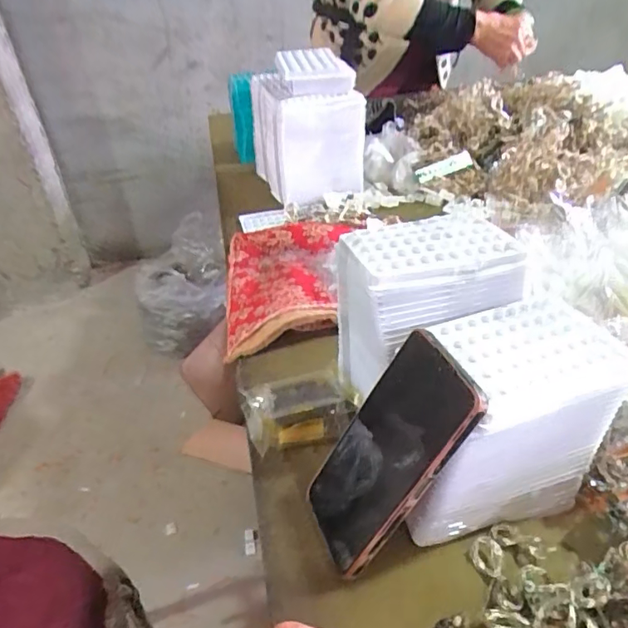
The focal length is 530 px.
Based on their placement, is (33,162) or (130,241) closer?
(33,162)

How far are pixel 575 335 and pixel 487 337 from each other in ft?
0.201

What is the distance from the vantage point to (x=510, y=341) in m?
0.362

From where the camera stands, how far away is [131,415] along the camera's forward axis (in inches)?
56.39

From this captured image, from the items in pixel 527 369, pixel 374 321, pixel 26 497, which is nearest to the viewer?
pixel 527 369

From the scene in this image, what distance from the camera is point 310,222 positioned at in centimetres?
70.4

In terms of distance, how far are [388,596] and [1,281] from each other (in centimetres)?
180.4

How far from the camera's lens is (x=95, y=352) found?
1.633m

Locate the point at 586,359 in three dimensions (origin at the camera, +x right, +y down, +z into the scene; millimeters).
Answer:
(180, 30, 347)

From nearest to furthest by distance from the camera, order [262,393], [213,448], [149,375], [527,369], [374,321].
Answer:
[527,369] < [374,321] < [262,393] < [213,448] < [149,375]

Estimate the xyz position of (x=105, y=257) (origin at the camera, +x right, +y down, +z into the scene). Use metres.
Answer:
(-0.789, -0.212, 1.984)

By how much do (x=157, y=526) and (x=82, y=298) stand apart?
1012 millimetres

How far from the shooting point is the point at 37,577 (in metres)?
0.616

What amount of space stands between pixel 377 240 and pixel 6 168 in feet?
5.238

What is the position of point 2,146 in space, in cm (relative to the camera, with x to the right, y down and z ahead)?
(-92.4, -49.7, 156.1)

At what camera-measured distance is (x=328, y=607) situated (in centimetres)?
34.8

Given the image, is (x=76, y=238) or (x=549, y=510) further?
(x=76, y=238)

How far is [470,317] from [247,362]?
254 millimetres

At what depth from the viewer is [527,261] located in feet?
1.246

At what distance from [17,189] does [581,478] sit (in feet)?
5.762

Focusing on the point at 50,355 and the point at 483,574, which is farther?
the point at 50,355

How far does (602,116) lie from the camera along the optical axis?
83.4 cm

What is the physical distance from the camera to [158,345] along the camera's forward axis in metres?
1.606
